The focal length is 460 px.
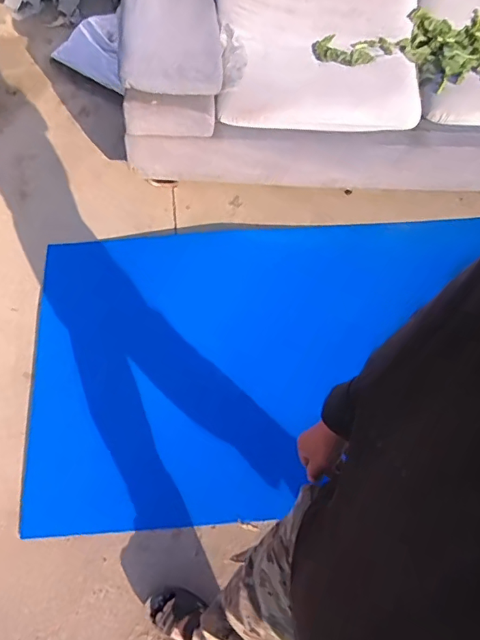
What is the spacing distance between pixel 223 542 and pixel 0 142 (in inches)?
71.05

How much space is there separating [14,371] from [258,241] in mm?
997

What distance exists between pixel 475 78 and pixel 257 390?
1291 mm

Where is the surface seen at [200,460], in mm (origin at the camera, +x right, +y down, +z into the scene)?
(-125, 419, 1388)

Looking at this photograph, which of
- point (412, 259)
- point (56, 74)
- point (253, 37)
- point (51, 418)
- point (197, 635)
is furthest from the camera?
point (56, 74)

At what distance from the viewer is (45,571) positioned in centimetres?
121.6

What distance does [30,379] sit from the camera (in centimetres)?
145.8

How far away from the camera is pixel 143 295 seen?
168.7 cm

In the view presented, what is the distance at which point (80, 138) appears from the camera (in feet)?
6.213

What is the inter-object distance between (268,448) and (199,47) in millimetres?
1348

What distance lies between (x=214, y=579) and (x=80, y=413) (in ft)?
2.016

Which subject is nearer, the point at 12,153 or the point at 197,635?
the point at 197,635

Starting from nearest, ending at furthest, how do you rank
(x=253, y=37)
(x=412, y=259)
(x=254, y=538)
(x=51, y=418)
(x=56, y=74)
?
(x=254, y=538) → (x=51, y=418) → (x=253, y=37) → (x=412, y=259) → (x=56, y=74)

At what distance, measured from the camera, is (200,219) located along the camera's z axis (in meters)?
1.830

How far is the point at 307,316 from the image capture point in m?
1.892

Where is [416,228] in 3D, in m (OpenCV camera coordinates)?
(0.644, -0.346, 1.755)

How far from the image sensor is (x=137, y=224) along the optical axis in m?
1.742

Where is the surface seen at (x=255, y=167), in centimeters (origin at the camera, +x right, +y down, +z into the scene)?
(4.9, -55.7, 164.6)

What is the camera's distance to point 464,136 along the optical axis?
1.523 metres

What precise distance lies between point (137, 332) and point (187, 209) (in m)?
0.569

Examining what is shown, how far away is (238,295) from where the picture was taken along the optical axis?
6.072 ft

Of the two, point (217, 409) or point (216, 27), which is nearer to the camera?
point (217, 409)

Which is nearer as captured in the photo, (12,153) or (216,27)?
(216,27)
